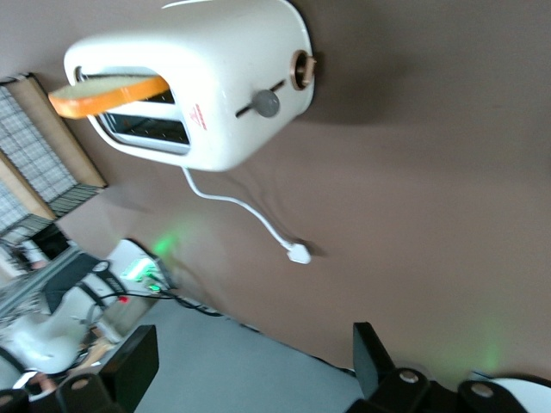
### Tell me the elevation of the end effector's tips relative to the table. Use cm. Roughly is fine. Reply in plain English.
The drop is 29 centimetres.

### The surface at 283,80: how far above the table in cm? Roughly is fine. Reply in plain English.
Its height is 8 centimetres.

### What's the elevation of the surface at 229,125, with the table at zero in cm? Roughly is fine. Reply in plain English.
It's 16 centimetres up.

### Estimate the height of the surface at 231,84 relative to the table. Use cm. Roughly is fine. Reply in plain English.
Its height is 14 centimetres.

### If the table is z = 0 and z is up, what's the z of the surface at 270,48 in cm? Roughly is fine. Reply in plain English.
Its height is 8 centimetres.

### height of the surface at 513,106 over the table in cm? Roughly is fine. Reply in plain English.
It's 0 centimetres up.

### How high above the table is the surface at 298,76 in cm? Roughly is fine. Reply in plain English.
Its height is 5 centimetres.

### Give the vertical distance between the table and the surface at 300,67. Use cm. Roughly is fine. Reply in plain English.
Its height is 4 centimetres.

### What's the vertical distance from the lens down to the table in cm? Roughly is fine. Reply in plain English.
It's 35 centimetres up.

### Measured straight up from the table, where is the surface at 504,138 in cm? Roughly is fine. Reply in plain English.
It's 0 centimetres up.

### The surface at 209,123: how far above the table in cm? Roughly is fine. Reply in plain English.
Its height is 16 centimetres.

